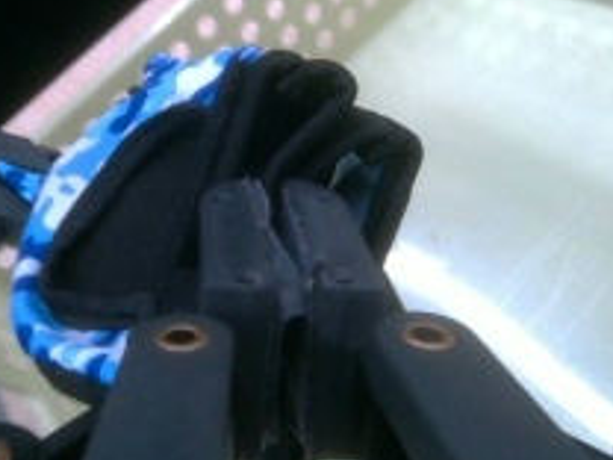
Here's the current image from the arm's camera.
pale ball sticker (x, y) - no pale ball sticker visible
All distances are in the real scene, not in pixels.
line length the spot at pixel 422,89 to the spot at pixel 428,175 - 0.04 m
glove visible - true
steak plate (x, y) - can't see any steak plate
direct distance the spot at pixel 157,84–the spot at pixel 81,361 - 0.08 m
